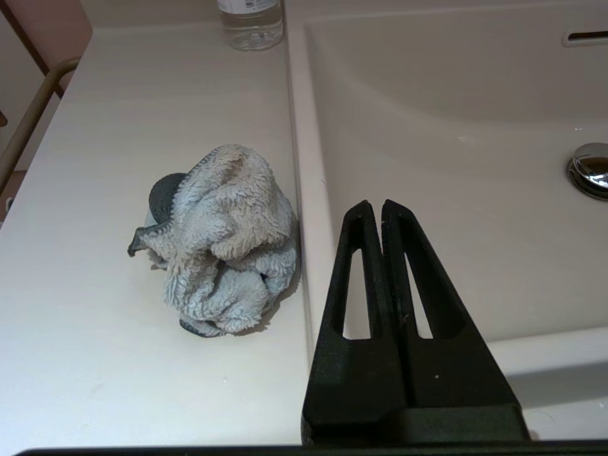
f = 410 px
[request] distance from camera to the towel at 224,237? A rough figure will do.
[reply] 0.21m.
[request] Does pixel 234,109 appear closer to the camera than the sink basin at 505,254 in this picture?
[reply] No.
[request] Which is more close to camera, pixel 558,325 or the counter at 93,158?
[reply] Pixel 558,325.
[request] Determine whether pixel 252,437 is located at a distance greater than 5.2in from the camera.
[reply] Yes.
